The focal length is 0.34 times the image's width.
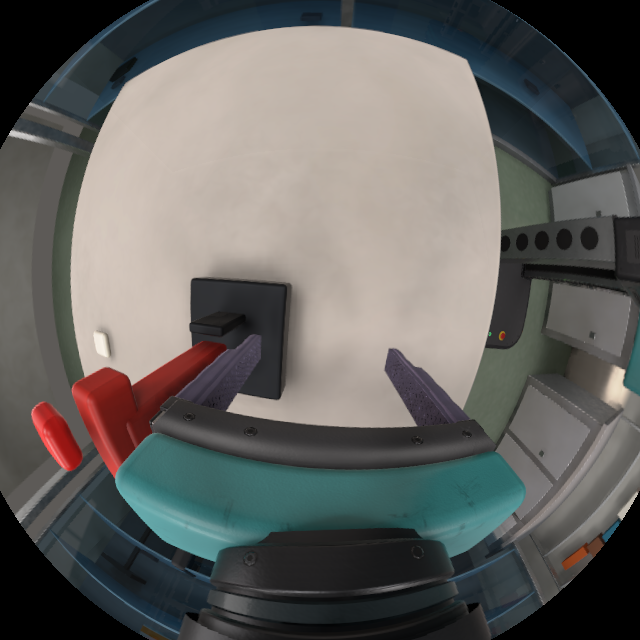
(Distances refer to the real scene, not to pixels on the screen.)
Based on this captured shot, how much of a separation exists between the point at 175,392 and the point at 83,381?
62 millimetres

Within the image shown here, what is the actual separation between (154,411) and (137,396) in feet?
0.04

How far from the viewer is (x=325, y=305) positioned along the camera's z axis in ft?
0.86

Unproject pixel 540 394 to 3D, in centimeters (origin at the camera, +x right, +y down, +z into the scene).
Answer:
(162.7, 55.0, 95.2)

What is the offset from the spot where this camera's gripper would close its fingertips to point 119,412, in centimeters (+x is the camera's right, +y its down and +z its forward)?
(-9.7, 1.0, -14.2)

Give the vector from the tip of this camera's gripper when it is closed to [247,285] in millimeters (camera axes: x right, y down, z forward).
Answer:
(-81, -69, 15)

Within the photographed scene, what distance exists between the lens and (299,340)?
0.896 feet

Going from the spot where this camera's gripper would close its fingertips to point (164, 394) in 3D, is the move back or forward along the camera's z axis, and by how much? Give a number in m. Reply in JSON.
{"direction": "back", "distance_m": 0.106}

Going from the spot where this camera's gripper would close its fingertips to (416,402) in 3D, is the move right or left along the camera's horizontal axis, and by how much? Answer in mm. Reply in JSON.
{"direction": "right", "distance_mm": 60}

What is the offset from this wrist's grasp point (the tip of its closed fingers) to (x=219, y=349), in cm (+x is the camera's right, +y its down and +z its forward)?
(-9.3, -0.6, -2.8)

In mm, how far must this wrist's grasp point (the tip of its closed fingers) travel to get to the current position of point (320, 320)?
69

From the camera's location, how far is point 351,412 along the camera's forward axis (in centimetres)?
29.4

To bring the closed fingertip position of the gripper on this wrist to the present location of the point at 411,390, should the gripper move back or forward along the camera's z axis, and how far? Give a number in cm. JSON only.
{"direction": "back", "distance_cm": 6.6}

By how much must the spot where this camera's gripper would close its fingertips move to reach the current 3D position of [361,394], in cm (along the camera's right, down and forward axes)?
(5.3, 7.1, 8.1)

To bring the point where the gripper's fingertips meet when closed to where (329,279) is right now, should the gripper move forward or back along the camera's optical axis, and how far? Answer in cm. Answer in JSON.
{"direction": "forward", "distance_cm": 5.0}

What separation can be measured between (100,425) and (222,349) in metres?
0.13

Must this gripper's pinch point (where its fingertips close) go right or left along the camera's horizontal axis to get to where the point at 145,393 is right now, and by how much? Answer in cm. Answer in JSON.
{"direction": "left", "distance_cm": 10.4}

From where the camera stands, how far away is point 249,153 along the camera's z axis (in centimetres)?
22.2

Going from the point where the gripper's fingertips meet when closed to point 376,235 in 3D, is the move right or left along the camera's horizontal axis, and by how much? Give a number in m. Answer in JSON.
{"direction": "right", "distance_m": 0.063}

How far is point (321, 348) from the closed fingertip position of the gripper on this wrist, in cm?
6.9
